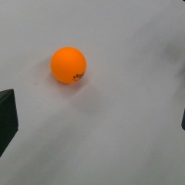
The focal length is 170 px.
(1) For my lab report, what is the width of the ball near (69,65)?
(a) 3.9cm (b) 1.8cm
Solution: (a) 3.9cm
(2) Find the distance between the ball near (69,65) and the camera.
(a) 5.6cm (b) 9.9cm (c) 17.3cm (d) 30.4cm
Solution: (c) 17.3cm
